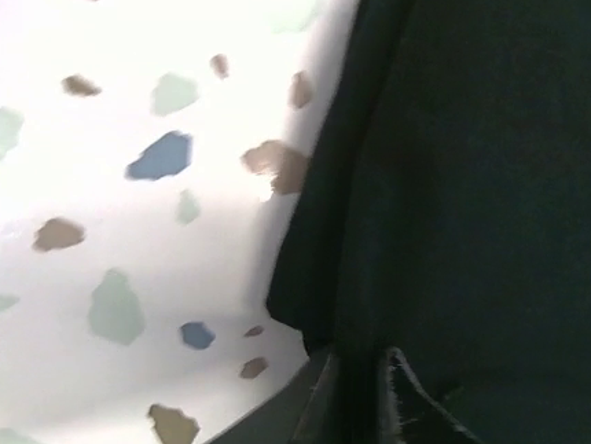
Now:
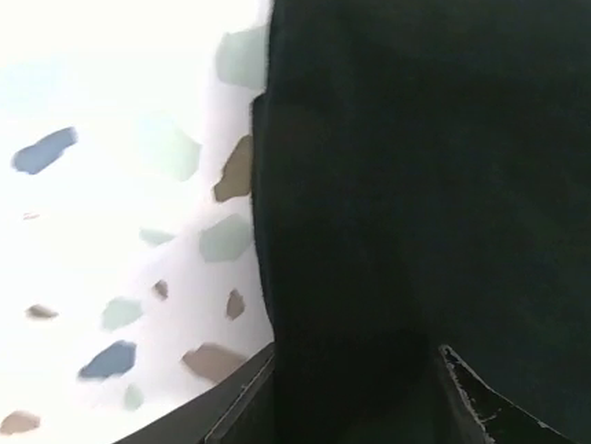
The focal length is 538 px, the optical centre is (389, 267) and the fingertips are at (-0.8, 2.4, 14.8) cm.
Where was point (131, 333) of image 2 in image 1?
[186, 121]
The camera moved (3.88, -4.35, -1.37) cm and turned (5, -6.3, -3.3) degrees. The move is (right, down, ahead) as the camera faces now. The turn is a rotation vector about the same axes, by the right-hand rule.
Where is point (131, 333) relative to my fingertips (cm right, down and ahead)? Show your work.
Same point in image 1: (186, 121)
Lens distortion: small
Corrected for the turn = (186, 121) rotated by (-5, 6.3, 3.3) degrees = (261, 165)
Parallax in y = 165 - 333 = -168 px
Pixels from centre = 165 - 267 = -102 px
Depth = (focal length * move down - pixels from centre * move ahead) / parallax = (538 * (-4.35) - (-102) * (-1.37)) / (-168) = (-2340.3 - 139.74) / (-168) = -2480.04 / (-168) = 14.8 cm
Right of the camera = (x - centre x) * depth / focal length = (131 - 389) * 14.8 / 538 = -7.1 cm
Down from the camera = (y - centre y) * depth / focal length = (333 - 267) * 14.8 / 538 = 1.8 cm
Offset = (right, down, depth) - fingertips = (-7.1, 1.8, 14.8) - (-0.8, 2.4, 14.8) = (-6.3, -0.6, 0.0) cm
Between the fingers? no
